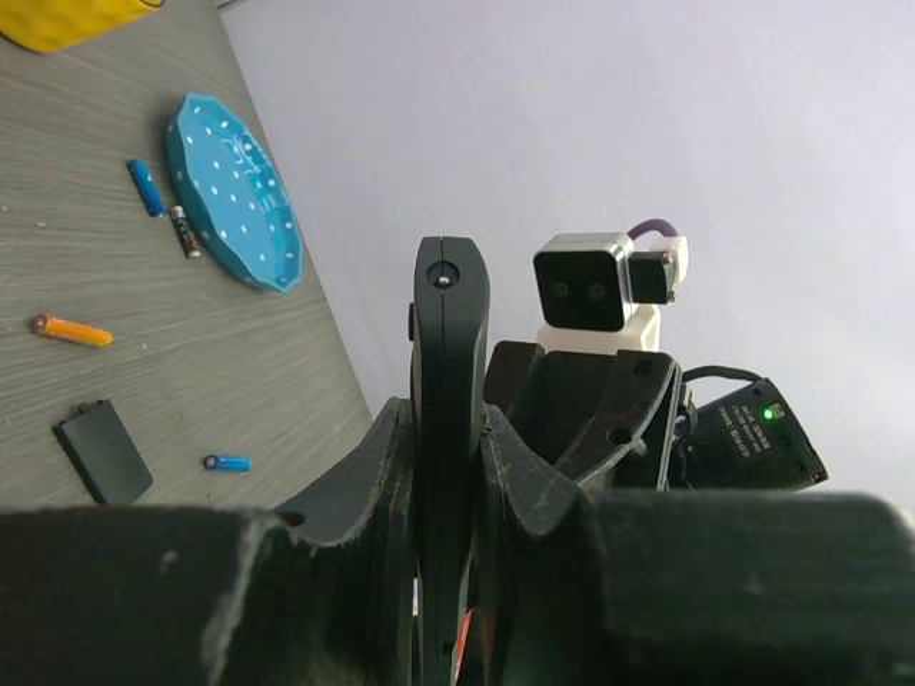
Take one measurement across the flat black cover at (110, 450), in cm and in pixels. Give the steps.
Actual span ≈ 3.5 cm
Edges: (78, 471), (131, 438)
Span in the image = √((131 - 78)² + (471 - 438)²) = 62 px
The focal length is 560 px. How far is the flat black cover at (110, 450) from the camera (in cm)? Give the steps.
Distance = focal length · actual span / span in the image = 560 · 3.5 / 62 = 31.6 cm
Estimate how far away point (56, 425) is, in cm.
28.0
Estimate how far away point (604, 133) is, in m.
0.715
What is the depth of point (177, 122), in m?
0.457
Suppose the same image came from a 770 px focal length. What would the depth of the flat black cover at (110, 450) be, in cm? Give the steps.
Distance = focal length · actual span / span in the image = 770 · 3.5 / 62 = 43.5 cm
